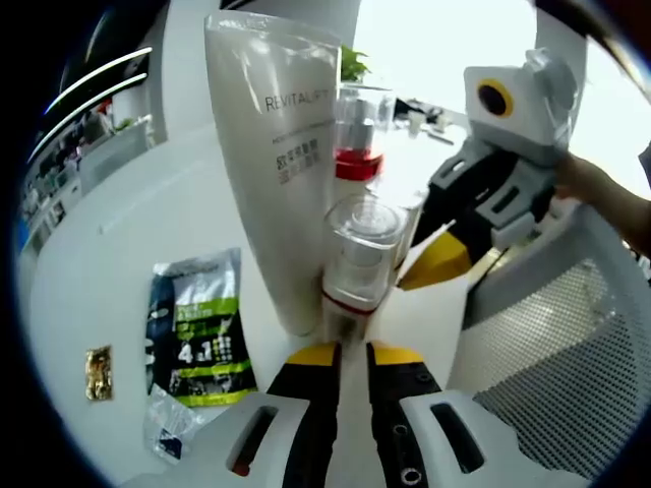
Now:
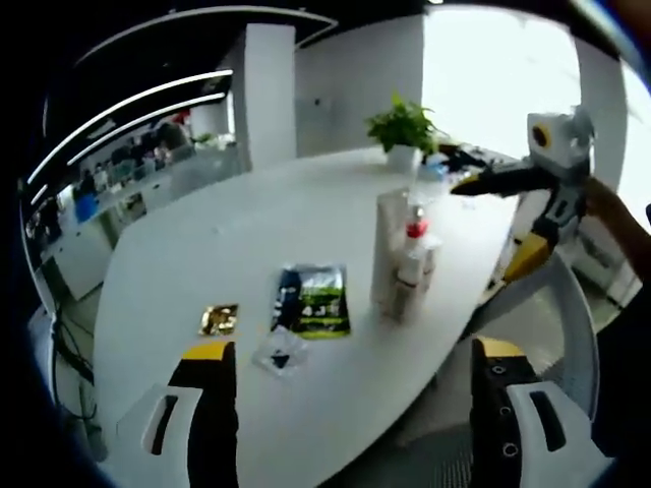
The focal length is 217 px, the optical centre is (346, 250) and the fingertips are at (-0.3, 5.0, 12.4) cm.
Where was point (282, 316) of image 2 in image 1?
[157, 366]
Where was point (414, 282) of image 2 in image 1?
[365, 304]
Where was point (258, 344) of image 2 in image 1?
[143, 416]
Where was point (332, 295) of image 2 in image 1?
[219, 315]
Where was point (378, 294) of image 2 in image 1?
[291, 320]
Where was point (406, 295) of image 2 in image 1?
[355, 327]
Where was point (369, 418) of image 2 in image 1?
out of view
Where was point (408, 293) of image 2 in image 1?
[357, 324]
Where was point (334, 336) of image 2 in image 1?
[234, 398]
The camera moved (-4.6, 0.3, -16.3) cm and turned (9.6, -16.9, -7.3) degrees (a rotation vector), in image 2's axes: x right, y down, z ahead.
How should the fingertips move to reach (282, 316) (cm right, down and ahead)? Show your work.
In image 1: (157, 366)
Lens distortion: too large to triangulate
Depth by eye ~ 30.4 cm
Right of the camera ~ -9.6 cm
Down from the camera ~ 10.0 cm
Offset = (right, down, depth) - fingertips = (-9.6, 10.0, 30.4) - (-0.3, 5.0, 12.4) = (-9.3, 5.0, 18.0) cm
Would the fingertips close on that exact spot? no
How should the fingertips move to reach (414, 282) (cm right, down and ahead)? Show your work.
In image 1: (365, 304)
Lens distortion: small
Corrected for the turn = (365, 304) rotated by (-9.6, 16.9, 7.3) degrees = (426, 357)
Shift in y = 357 - 282 = 75 px
Pixels from centre = 357 - 250 = 107 px
Depth = (focal length * move down - pixels from centre * move ahead) / shift = (217 * 0.3 - 107 * (-16.3)) / 75 = (65.1 - (-1744.1)) / 75 = 1809.2 / 75 = 24.1 cm
Right of the camera ~ 7.9 cm
Down from the camera ~ 3.7 cm
Offset = (right, down, depth) - fingertips = (7.9, 3.7, 24.1) - (-0.3, 5.0, 12.4) = (8.2, -1.3, 11.7) cm
Would the fingertips close on that exact spot? no
